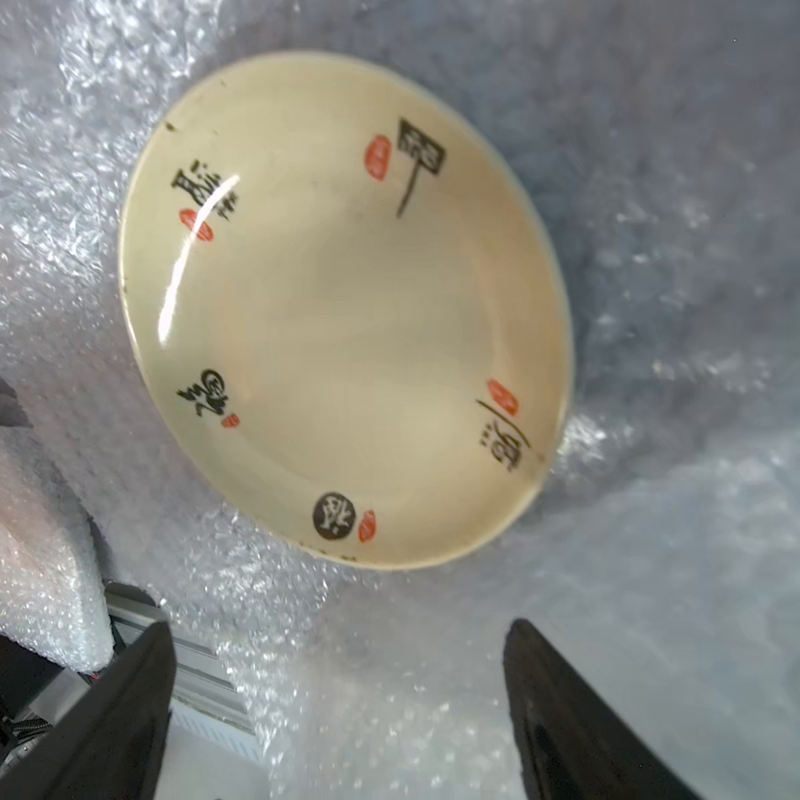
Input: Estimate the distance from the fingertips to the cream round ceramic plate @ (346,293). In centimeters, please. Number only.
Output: 8.8
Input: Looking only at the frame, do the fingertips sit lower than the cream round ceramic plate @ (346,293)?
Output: yes
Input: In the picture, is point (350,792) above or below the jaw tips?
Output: below
